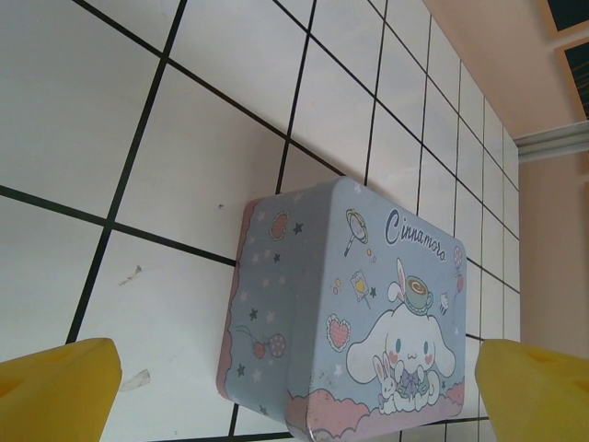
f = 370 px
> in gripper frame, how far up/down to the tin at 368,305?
52 mm down.
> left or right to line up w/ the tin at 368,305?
right
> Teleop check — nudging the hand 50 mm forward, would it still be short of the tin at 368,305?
Yes.
